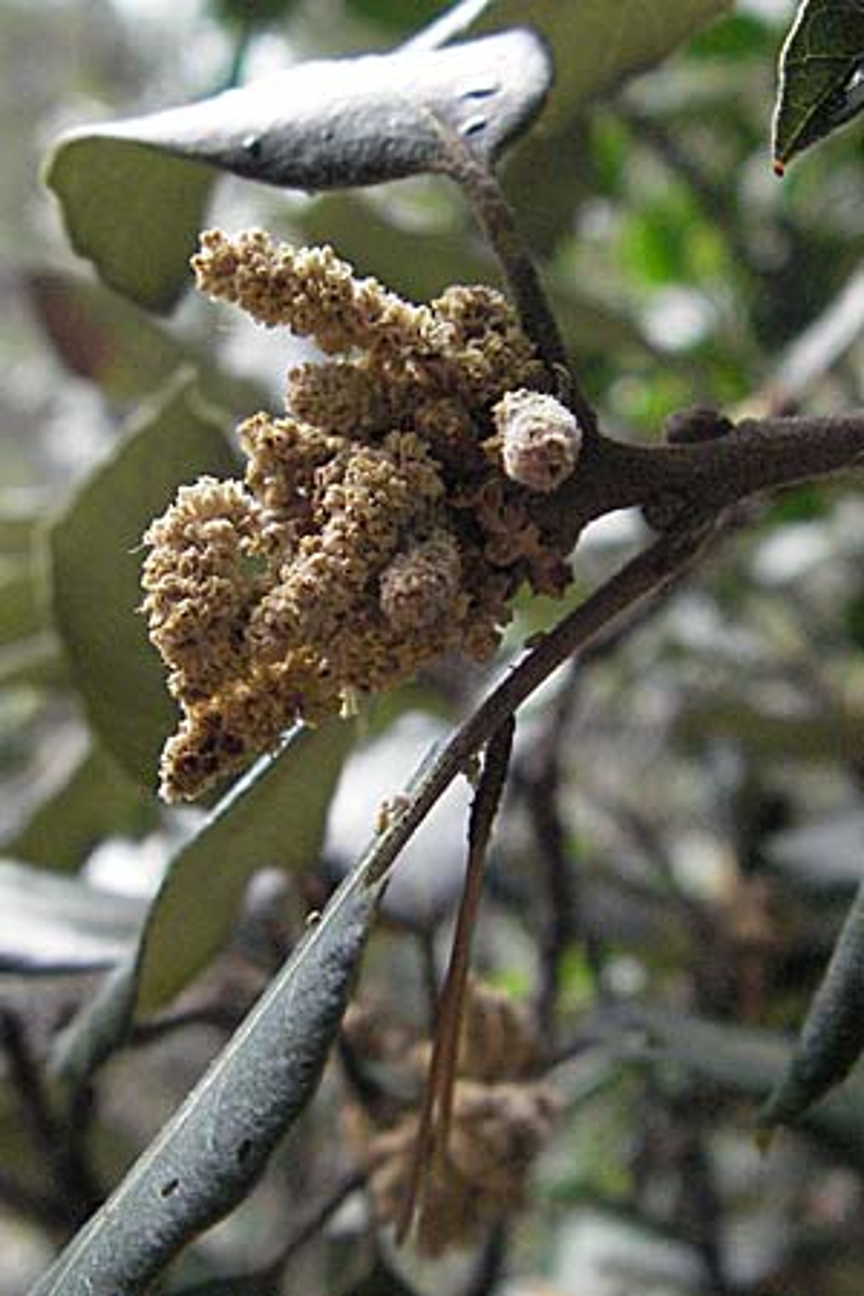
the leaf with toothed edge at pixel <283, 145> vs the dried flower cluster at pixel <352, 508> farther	The leaf with toothed edge
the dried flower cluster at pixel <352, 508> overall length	0.033 meters
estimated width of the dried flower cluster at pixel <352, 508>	0.020 meters
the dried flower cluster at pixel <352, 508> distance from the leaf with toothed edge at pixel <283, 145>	0.036 meters
